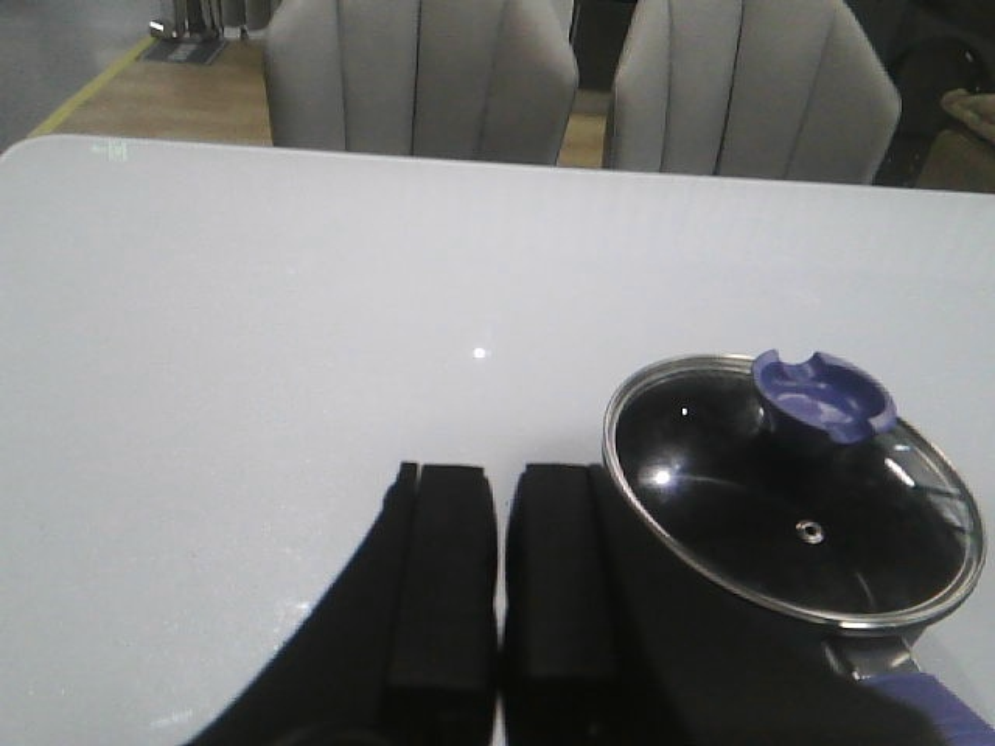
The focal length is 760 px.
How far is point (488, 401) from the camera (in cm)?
51.8
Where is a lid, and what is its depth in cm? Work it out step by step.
Location: (782, 477)
Edge pixels: (681, 359), (912, 623)
Apparent size = sqrt((912 - 681)^2 + (623 - 359)^2) = 351 px
Physical size ≈ 16.8 cm
Distance from the camera = focal length * physical size / apparent size = 760 * 16.8 / 351 = 36.4 cm
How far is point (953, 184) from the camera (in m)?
1.58
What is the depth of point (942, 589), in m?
0.31
